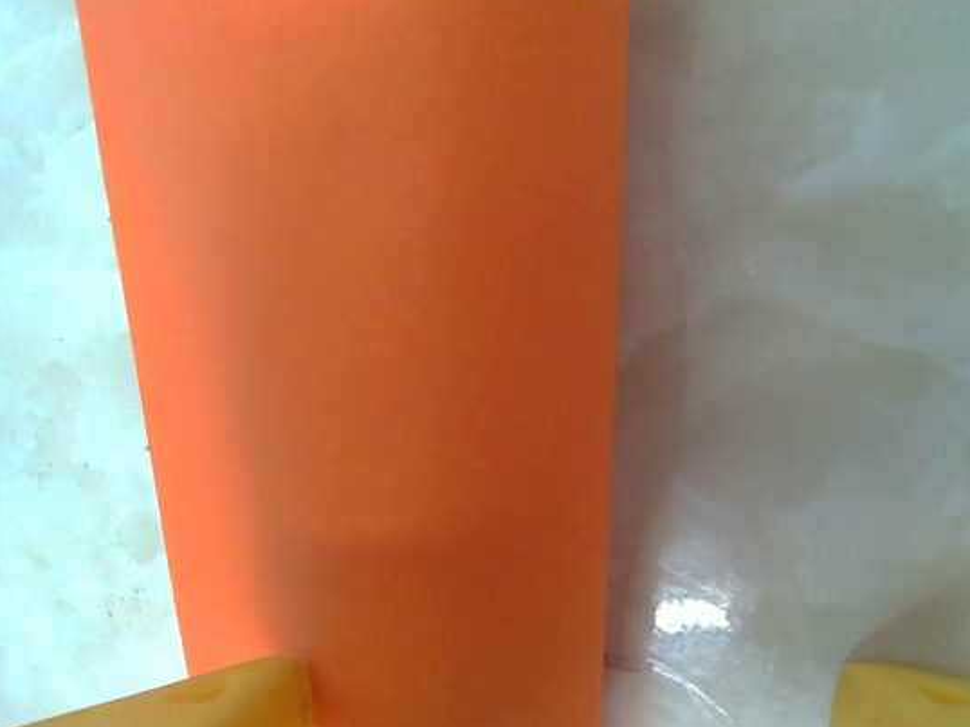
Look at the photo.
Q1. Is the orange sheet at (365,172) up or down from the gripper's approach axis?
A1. Up.

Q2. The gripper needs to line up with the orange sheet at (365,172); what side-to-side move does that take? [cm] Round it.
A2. 2 cm left.

